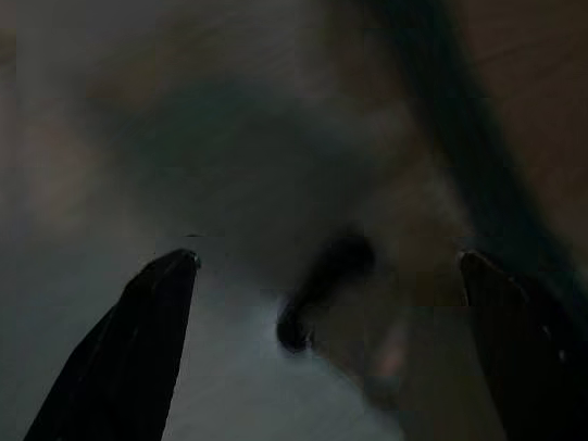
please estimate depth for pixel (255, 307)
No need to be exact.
It's 62 centimetres away.
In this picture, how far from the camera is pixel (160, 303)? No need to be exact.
It's roughly 9 centimetres from the lens.
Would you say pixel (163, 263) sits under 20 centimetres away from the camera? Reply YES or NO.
YES
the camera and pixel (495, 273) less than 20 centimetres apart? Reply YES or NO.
YES
